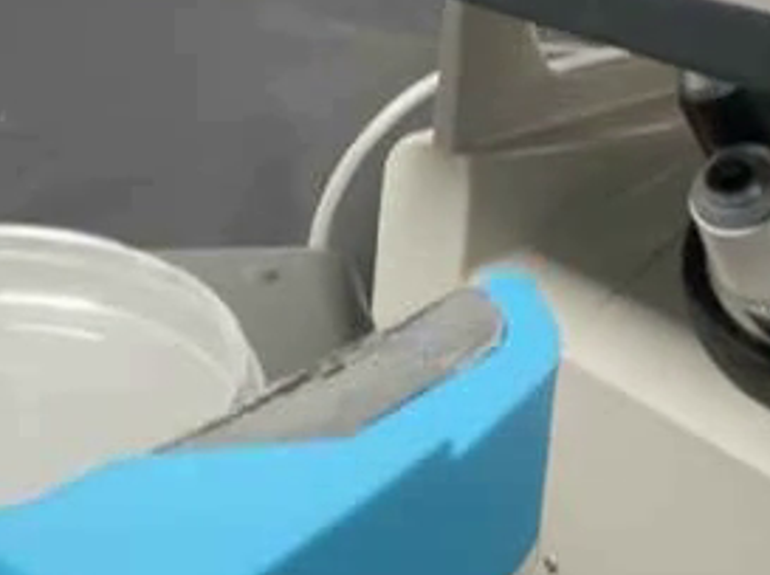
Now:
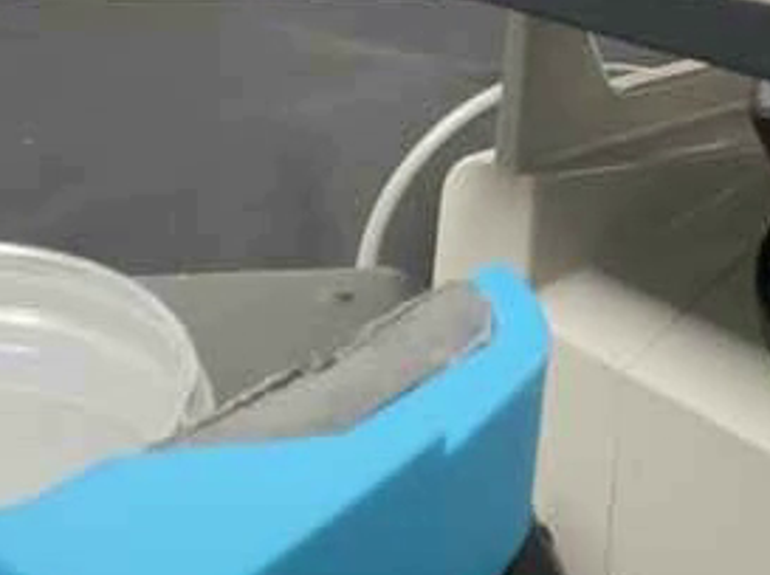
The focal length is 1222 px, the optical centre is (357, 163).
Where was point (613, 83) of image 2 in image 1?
[552, 64]
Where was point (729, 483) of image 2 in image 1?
[652, 459]
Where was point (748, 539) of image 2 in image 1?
[670, 514]
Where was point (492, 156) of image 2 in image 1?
[430, 136]
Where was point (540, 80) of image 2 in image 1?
[477, 61]
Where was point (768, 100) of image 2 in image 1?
[694, 84]
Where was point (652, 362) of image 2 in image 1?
[582, 341]
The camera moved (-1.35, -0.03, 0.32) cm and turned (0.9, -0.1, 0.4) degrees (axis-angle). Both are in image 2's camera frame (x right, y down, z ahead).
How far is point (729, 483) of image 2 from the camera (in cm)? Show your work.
Match in image 1: (652, 459)
Lens distortion: small
With the camera's turn undone = (652, 459) rotated by (-0.9, 0.1, -0.4) degrees = (658, 477)
Parallax in x = 658 - 729 = -71 px
Pixels from centre = 658 - 357 = 301 px
Depth = (focal length * move right - pixels from centre * move ahead) / parallax = (1222 * (-1.35) - 301 * 0.32) / (-71) = (-1649.7 - 96.32) / (-71) = -1746.02 / (-71) = 24.6 cm
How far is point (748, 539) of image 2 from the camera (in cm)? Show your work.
Match in image 1: (670, 514)
Lens distortion: small
With the camera's turn undone = (670, 514) rotated by (-0.9, 0.1, -0.4) degrees = (676, 533)
Parallax in x = 676 - 748 = -72 px
Pixels from centre = 676 - 357 = 319 px
Depth = (focal length * move right - pixels from centre * move ahead) / parallax = (1222 * (-1.35) - 319 * 0.32) / (-72) = (-1649.7 - 102.08) / (-72) = -1751.78 / (-72) = 24.3 cm
